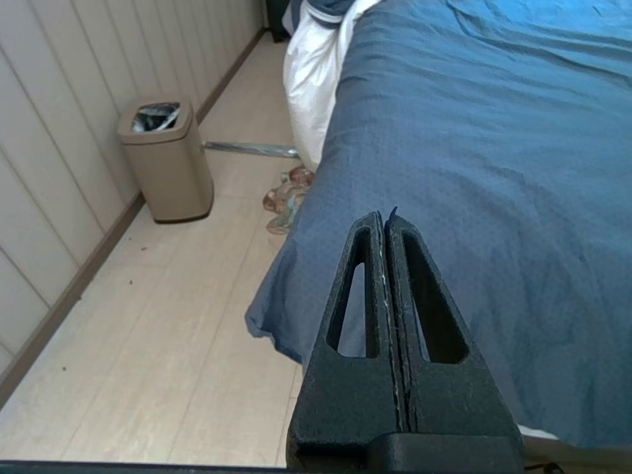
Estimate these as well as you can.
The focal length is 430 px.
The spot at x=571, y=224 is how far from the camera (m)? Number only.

0.36

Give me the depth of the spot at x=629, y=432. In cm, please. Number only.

39

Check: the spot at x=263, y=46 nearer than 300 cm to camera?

yep

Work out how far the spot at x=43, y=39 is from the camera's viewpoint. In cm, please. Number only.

89

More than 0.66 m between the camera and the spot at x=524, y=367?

nope

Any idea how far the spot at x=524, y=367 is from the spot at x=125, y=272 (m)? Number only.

0.97

